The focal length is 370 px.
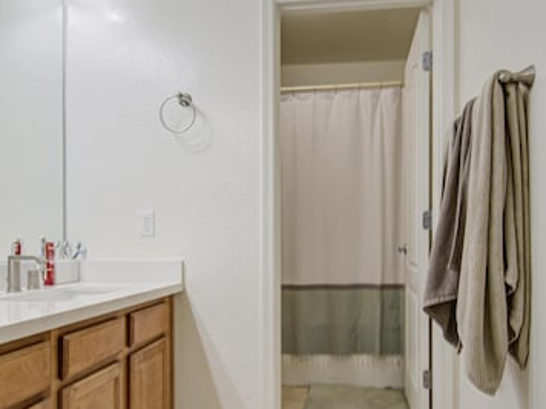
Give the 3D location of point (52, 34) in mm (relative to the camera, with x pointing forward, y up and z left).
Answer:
(2005, 831, 1062)

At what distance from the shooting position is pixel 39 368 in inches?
43.1

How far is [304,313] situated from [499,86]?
6.63ft

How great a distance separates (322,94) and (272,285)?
1538 millimetres

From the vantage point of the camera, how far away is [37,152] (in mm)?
1908

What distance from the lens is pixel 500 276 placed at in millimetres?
875

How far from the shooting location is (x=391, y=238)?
8.16 feet

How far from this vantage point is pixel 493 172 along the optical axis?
922 millimetres

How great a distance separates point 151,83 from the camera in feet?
6.29

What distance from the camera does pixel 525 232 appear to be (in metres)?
0.91

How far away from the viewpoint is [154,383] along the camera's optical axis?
163 cm

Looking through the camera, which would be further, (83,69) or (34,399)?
(83,69)

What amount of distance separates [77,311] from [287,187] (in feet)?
5.58

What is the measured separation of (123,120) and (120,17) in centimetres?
51

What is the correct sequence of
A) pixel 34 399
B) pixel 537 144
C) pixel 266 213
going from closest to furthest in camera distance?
pixel 537 144
pixel 34 399
pixel 266 213

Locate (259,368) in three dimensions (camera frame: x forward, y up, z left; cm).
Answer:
(171, -77, 5)

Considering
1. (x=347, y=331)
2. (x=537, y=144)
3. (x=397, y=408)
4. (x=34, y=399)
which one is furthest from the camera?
(x=347, y=331)

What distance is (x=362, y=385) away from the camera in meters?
2.43

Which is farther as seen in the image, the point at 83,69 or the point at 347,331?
the point at 347,331

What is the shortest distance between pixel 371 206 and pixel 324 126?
660 millimetres

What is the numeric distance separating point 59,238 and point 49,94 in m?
0.70

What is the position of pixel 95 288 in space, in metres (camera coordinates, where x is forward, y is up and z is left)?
(1.76, -0.39, 0.79)

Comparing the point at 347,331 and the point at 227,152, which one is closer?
the point at 227,152
